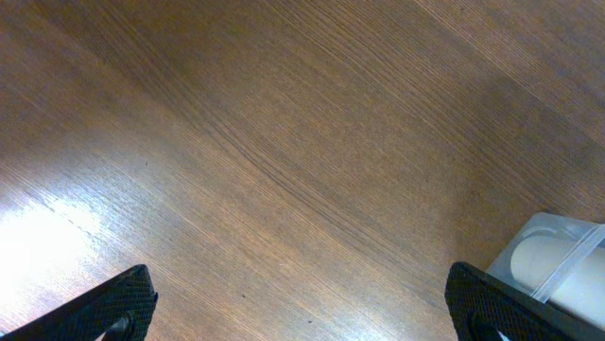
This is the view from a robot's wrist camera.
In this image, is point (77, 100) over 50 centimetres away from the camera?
no
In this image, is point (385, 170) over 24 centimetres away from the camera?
yes
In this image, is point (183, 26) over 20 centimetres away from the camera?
yes
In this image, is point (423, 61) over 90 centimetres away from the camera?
no
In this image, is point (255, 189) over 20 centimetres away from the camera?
yes
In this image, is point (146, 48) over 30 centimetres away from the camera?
yes
